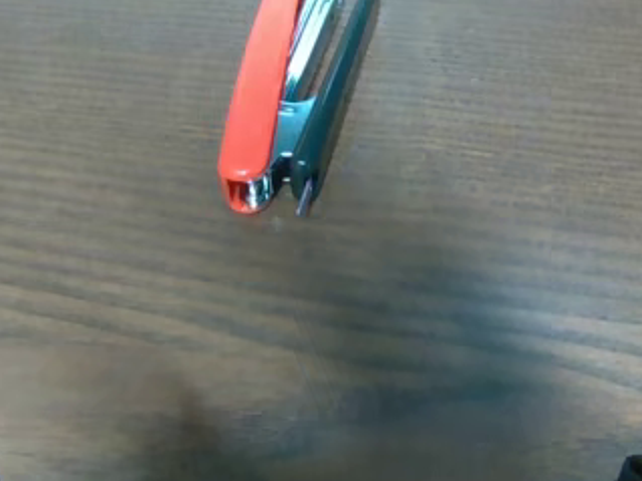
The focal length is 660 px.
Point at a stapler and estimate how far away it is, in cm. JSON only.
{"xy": [282, 123], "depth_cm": 20.4}
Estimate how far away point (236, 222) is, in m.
0.209
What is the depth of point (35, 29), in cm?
25.5
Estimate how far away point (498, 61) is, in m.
0.235
